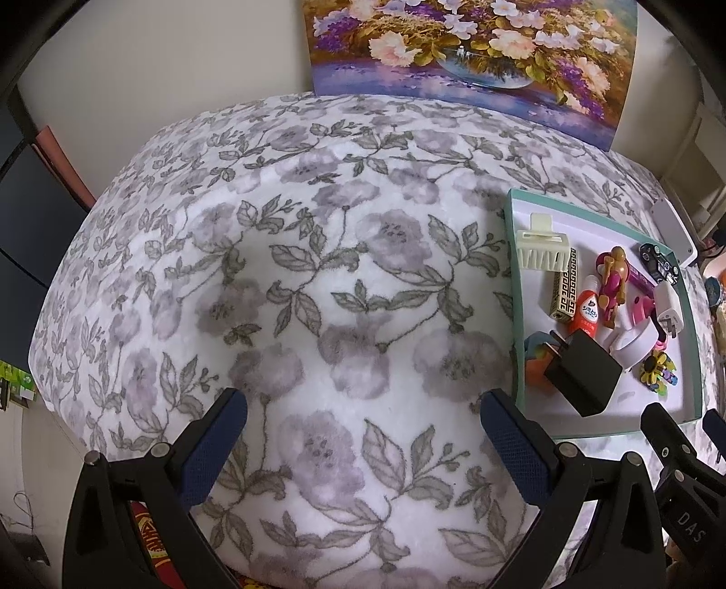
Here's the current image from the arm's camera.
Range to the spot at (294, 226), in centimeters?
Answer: The camera is 27.1 centimeters from the spot at (294, 226).
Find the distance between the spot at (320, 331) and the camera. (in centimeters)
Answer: Maybe 22.2 centimeters.
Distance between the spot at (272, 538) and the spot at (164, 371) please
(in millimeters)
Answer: 182 millimeters or so.
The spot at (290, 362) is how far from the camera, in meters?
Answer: It's 0.214 meters away.
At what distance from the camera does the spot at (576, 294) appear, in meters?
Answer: Roughly 0.196 meters.
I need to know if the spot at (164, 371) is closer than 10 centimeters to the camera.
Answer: no
